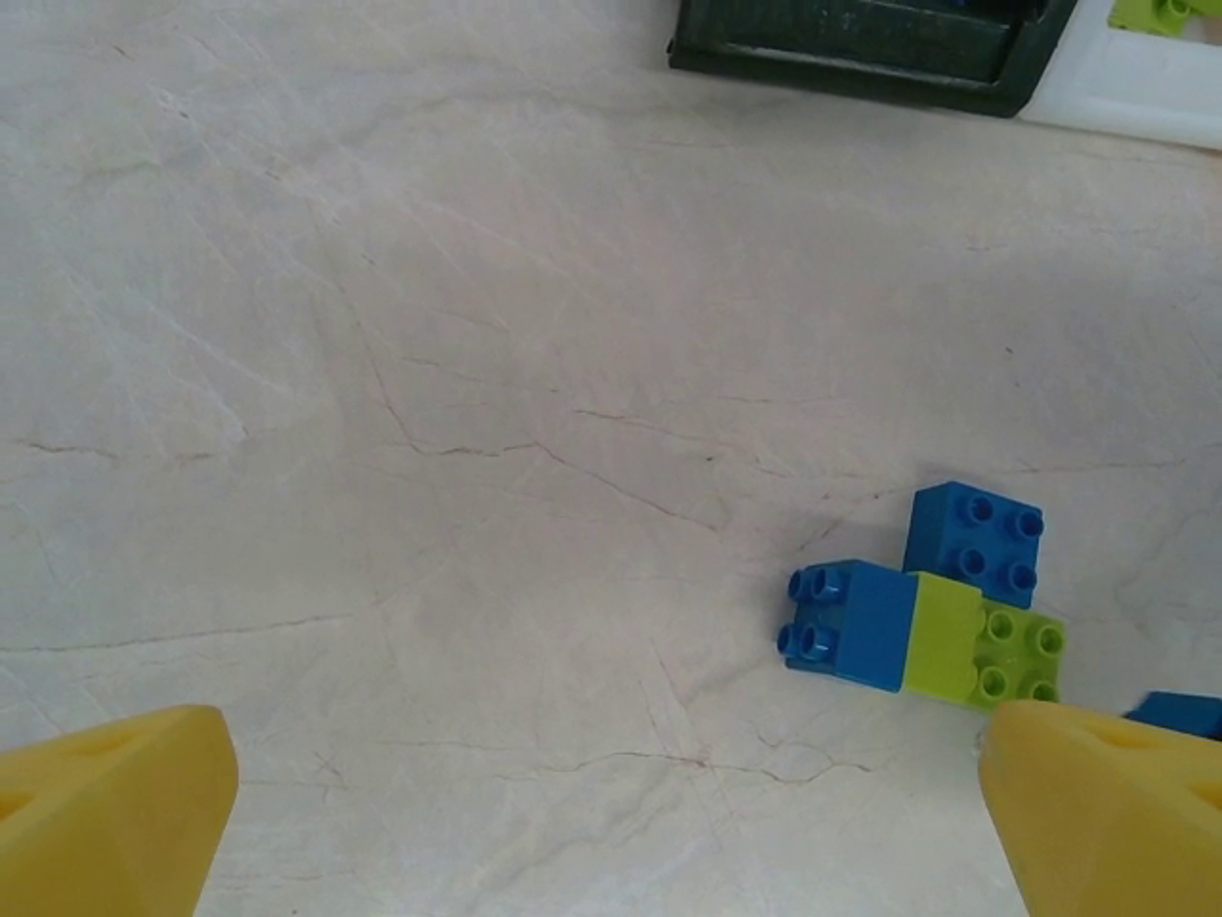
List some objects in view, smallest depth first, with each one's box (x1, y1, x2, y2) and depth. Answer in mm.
blue toy brick: [777, 560, 918, 692], 196 mm
lime green toy brick: [903, 573, 1065, 711], 200 mm
blue toy brick: [903, 481, 1044, 609], 221 mm
black plastic tray: [668, 0, 1075, 117], 234 mm
white plastic tray: [1020, 0, 1222, 149], 240 mm

